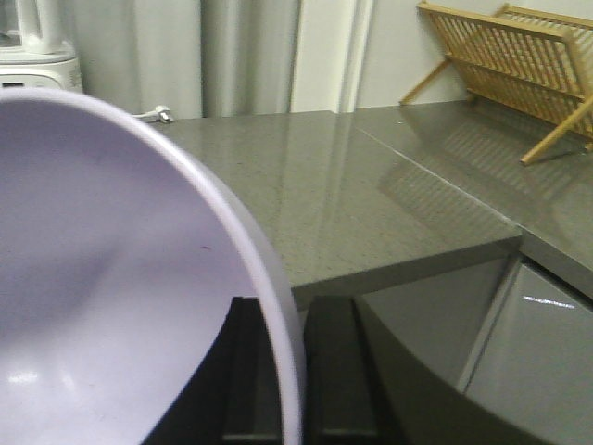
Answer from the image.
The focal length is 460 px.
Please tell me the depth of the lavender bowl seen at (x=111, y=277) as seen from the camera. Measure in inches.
Roughly 6.0 inches

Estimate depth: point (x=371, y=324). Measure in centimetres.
Roughly 9.9 centimetres

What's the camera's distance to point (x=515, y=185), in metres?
Roughly 0.873 metres

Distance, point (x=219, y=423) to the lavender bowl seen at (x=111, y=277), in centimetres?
Roughly 9.7 centimetres

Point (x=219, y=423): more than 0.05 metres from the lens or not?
Yes

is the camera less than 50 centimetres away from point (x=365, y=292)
No

